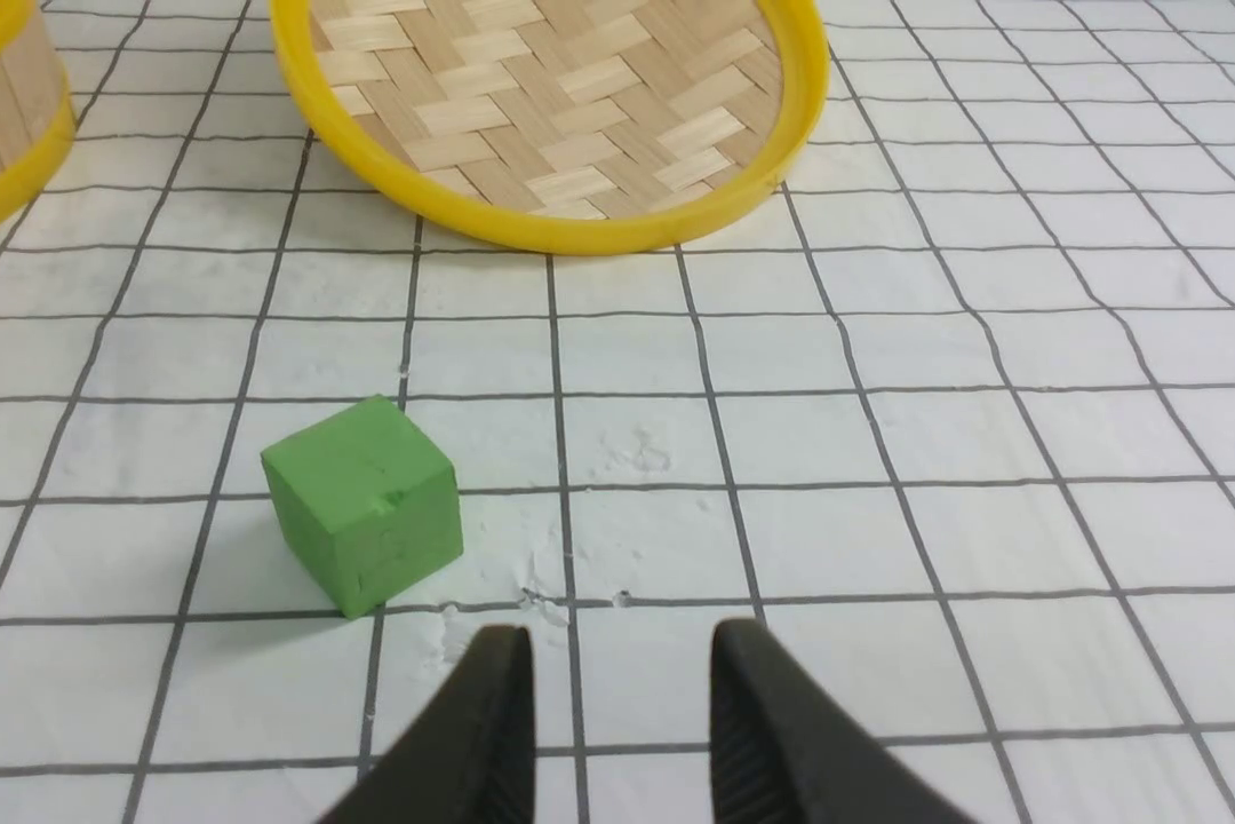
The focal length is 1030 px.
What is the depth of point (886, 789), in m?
0.081
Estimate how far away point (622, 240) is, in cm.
37.1
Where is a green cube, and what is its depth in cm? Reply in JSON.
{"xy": [360, 476], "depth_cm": 24.3}
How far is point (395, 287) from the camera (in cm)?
35.7
